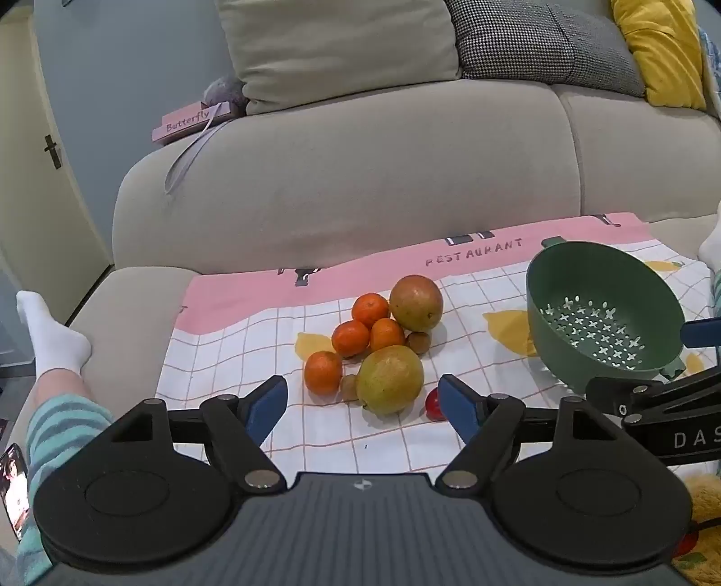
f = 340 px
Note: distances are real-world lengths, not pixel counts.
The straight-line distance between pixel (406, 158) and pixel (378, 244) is 15.5 cm.
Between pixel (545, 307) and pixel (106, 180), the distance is 105.2 cm.
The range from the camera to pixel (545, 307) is 36.8 cm.
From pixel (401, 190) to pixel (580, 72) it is 49.0 cm.
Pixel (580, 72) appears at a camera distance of 46.3 cm.
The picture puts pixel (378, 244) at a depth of 56.9 cm.
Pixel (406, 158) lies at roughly 52.4 cm from the camera.
